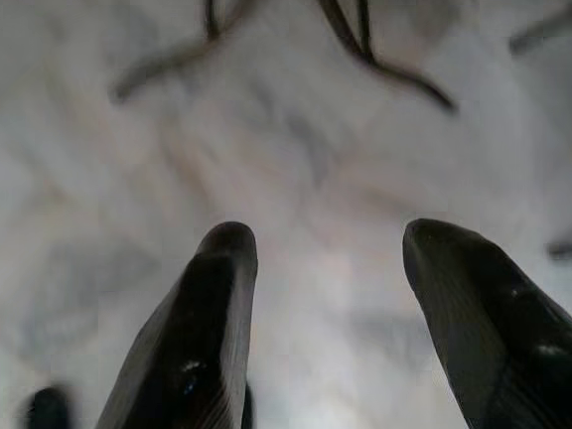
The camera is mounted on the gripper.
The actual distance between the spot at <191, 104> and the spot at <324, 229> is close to 36.0 centimeters.
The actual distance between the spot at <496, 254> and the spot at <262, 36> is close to 84.1 centimeters.
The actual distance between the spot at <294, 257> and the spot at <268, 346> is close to 15.6 centimeters.
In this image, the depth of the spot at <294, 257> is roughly 72.4 centimeters.
